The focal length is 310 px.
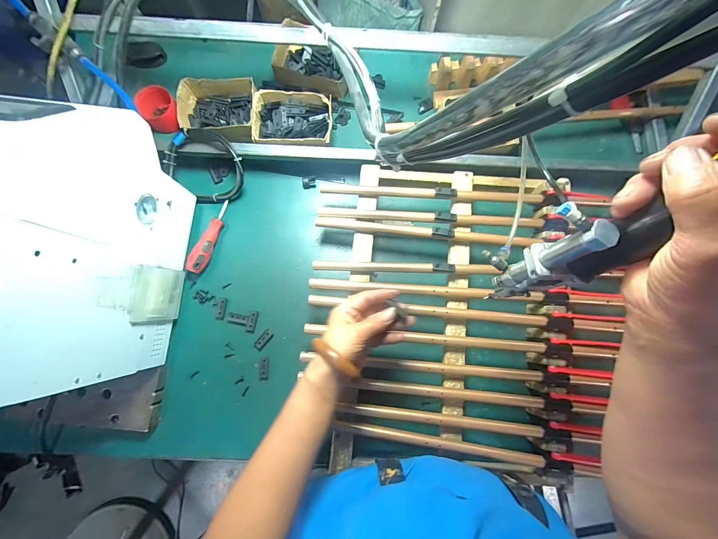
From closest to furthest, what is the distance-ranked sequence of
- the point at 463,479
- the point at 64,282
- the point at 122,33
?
1. the point at 64,282
2. the point at 463,479
3. the point at 122,33

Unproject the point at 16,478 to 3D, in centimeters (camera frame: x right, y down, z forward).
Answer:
(-149.1, 90.9, 133.5)

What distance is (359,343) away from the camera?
37.1 centimetres

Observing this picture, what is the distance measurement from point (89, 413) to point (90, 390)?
0.04 meters

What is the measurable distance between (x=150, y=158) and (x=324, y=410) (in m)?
0.42

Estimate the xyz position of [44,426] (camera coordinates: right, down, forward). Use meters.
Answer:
(-0.513, 0.256, 0.502)

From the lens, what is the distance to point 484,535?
0.24 meters

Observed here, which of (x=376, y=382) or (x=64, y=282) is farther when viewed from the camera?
(x=376, y=382)

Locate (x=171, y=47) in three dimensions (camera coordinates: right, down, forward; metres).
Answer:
(-0.375, -0.445, 0.616)

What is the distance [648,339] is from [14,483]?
222.1 cm

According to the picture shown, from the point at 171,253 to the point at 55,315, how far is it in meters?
0.20

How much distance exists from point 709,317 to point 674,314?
0.048 ft

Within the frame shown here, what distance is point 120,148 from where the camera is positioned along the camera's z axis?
39.6cm

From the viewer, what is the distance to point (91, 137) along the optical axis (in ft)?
1.21

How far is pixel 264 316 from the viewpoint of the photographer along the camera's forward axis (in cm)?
54.6

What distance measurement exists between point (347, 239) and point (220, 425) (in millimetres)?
392

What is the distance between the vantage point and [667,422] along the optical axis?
21.8 centimetres

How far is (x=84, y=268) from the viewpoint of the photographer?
0.35 metres

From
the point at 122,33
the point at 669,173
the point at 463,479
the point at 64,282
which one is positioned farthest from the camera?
the point at 122,33

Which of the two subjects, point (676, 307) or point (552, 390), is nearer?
point (676, 307)

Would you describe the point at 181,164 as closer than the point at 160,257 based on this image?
No

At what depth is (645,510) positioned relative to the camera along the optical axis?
0.25 m

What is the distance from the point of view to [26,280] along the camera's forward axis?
0.28m
